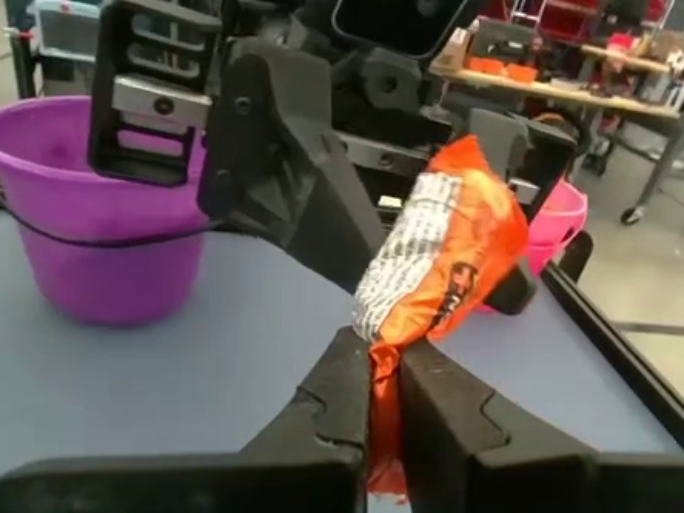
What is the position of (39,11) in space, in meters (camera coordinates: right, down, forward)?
(-1.241, -1.003, 2.017)

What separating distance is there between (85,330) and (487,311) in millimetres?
350

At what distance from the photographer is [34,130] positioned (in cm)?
35.6

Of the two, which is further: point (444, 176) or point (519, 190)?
point (519, 190)

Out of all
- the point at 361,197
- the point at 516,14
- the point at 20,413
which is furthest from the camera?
the point at 516,14

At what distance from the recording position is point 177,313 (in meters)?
0.391

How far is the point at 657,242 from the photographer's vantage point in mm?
3166

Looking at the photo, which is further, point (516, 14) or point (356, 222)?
point (516, 14)

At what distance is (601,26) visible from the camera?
3839 mm

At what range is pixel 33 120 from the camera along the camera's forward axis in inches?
13.93

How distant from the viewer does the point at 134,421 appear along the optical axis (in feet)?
0.972

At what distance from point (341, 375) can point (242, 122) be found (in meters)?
0.097

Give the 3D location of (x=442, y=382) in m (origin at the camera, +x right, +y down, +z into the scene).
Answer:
(0.016, 0.020, 0.079)

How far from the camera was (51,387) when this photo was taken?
0.305 m

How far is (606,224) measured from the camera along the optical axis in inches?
129.05

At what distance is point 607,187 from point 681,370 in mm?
2347

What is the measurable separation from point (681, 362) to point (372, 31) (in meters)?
2.377

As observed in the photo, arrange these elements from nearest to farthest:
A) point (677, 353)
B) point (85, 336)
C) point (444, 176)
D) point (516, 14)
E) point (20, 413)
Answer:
point (444, 176), point (20, 413), point (85, 336), point (677, 353), point (516, 14)

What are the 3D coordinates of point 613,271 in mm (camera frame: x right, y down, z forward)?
(1447, 83, 2666)

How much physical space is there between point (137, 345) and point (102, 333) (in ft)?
0.094

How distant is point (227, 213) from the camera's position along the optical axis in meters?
0.166

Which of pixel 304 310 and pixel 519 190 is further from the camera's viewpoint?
pixel 304 310

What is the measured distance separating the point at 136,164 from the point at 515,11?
14.614 feet
